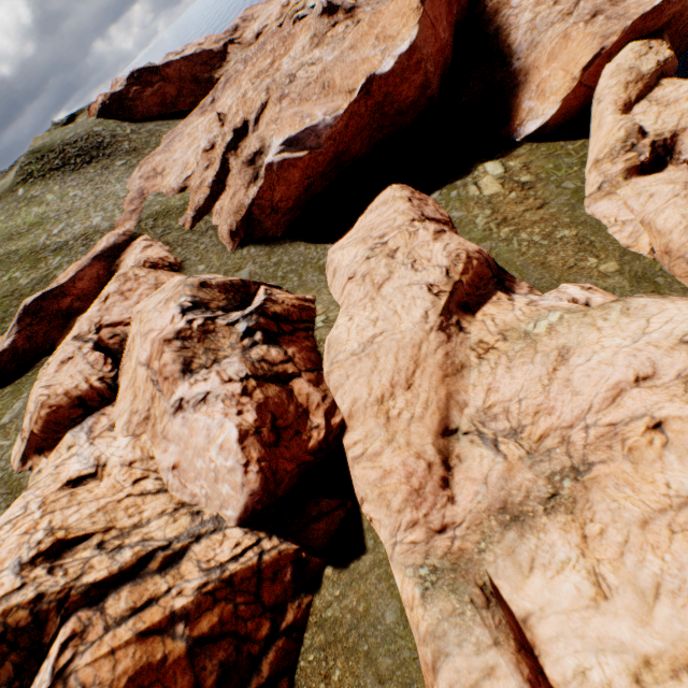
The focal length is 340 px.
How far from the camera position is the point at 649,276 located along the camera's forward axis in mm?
19203

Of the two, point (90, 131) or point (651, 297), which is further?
point (90, 131)

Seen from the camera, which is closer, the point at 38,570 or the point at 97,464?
the point at 38,570

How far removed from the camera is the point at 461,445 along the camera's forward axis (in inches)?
597

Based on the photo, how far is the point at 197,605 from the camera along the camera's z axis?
12.3 m

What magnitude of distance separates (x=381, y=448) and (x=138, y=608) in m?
10.6

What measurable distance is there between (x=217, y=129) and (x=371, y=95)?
2114cm

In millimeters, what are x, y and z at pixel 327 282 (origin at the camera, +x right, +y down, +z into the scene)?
(-1247, -4624, 25734)

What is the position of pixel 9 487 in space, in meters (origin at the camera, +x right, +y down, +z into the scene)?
(-19.56, 8.38, 20.09)

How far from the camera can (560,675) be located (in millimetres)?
10359

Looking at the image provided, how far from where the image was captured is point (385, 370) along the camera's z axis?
56.4 ft

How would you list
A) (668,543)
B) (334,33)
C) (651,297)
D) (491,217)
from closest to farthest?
(668,543) < (651,297) < (491,217) < (334,33)

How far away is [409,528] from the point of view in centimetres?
1416

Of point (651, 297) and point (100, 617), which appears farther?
point (651, 297)

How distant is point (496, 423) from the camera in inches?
583

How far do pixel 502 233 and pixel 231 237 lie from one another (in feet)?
72.6

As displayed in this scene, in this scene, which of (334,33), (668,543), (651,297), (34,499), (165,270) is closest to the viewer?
(668,543)

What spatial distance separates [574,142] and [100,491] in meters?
39.7

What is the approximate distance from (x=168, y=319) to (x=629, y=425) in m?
21.2

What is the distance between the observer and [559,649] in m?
10.7

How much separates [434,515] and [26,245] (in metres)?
49.8

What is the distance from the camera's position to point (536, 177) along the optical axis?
26500 millimetres

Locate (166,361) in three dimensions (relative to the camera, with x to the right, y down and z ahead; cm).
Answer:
(-929, 93, 1795)
